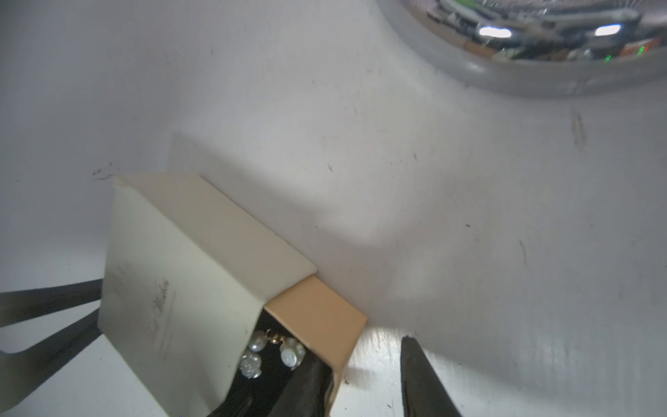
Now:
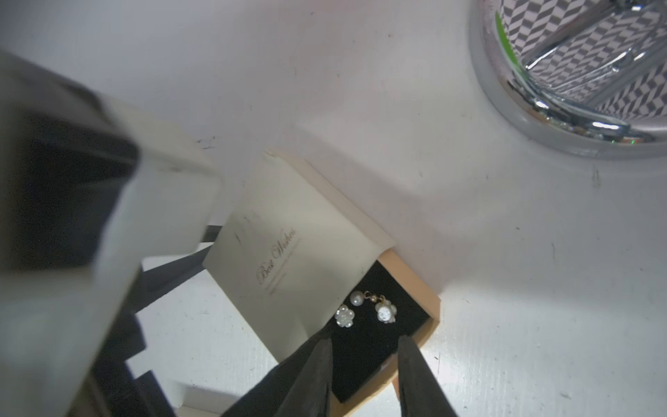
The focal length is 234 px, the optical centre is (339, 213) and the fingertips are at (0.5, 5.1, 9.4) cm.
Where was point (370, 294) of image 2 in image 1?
[272, 334]
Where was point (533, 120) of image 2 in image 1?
[472, 58]
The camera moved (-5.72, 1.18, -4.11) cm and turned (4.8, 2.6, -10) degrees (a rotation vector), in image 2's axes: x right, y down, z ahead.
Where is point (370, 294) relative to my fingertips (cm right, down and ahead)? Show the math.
Same point in image 1: (272, 334)
Lens distortion: small
With the camera's turn undone = (272, 334) rotated by (-4.8, -2.6, 10) degrees = (234, 347)
Shift in x = 234 − 370 = -136 px
Pixels from centre = 234 − 339 = -105 px
Depth = (focal length × move right − pixels from centre × move ahead) ÷ shift = (234 × (-5.72) − (-105) × (-4.11)) ÷ (-136) = (-1338.48 − 431.55) ÷ (-136) = -1770.03 ÷ (-136) = 13.0 cm
Right of the camera ≈ 1.7 cm
Down from the camera ≈ 4.2 cm
From the fingertips = (right, down, depth) − fingertips = (1.7, 4.2, 13.0) − (0.5, 5.1, 9.4) = (1.2, -0.9, 3.6) cm
Between the fingers? no
